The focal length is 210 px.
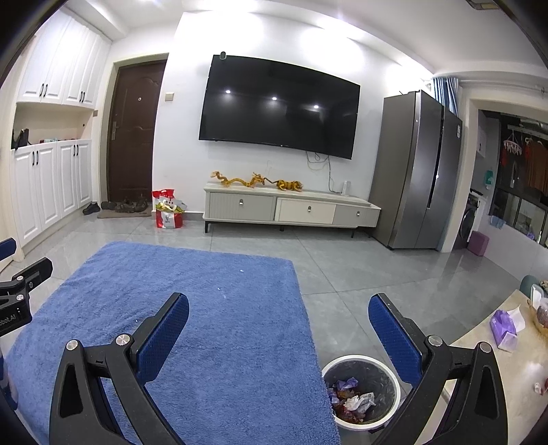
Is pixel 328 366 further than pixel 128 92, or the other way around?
pixel 128 92

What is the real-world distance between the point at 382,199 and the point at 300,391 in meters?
2.297

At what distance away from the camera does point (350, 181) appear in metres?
2.261

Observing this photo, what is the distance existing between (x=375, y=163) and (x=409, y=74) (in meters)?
1.513

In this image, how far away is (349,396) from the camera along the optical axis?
0.491 meters

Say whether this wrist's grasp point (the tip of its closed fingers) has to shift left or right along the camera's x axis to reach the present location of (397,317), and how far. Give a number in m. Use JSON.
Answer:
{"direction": "right", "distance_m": 0.054}

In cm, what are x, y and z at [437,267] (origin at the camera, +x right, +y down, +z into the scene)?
(170.2, 35.9, 177.0)

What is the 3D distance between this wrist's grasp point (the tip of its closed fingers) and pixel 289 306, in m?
0.309

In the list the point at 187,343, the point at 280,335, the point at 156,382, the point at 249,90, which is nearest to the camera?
the point at 156,382

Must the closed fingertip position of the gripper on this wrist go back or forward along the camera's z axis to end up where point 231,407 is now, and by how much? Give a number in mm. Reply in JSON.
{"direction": "forward", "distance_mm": 73}

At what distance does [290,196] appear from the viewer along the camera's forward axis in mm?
1882

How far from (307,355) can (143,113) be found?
9.836ft

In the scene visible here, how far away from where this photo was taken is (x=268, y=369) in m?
0.274

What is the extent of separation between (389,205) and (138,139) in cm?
314.3

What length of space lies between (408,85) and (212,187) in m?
2.777

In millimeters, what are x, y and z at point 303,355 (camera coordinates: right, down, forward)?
(40, 199, 305)

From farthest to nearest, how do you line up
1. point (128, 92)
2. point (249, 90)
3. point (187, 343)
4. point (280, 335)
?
1. point (128, 92)
2. point (249, 90)
3. point (280, 335)
4. point (187, 343)

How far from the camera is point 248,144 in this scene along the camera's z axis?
1.879 metres

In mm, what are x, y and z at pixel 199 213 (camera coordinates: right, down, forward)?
(-804, -205, 2038)

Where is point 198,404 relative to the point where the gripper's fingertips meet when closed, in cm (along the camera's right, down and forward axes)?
(-10.7, 19.0, 6.6)

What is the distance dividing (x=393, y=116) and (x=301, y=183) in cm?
134.9

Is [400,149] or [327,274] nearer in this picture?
[327,274]

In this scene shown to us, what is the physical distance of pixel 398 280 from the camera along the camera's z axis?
1.459 meters

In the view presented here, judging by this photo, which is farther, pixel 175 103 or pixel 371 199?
pixel 371 199

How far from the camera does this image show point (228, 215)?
5.968 ft

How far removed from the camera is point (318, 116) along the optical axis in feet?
6.053

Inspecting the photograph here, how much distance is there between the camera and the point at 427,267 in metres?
1.751
